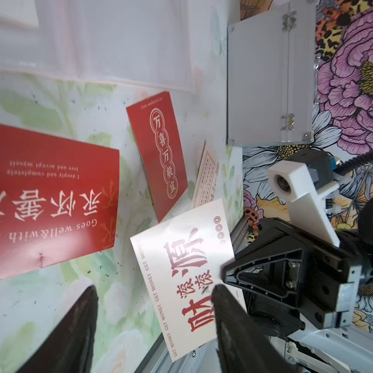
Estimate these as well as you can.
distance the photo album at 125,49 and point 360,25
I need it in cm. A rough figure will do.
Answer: 59
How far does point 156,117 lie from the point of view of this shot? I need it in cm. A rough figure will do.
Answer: 26
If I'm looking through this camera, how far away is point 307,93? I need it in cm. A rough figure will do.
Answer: 43
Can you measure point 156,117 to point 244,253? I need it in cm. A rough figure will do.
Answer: 18
